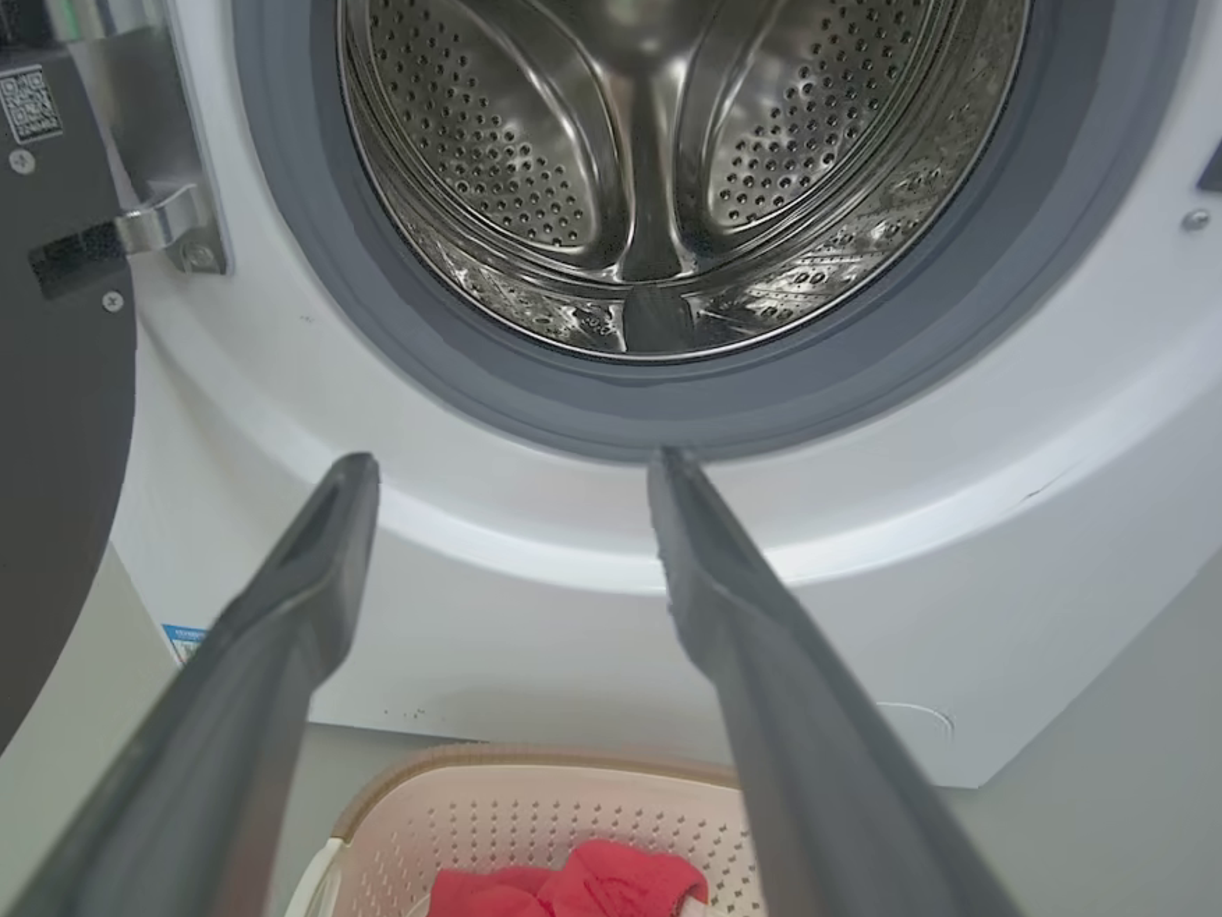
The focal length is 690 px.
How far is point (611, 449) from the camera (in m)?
0.359
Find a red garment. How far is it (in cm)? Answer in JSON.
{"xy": [591, 907], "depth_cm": 39.2}
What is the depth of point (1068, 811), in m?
0.516
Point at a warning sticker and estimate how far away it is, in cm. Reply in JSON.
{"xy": [27, 103], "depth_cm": 21.1}
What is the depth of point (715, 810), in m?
0.406
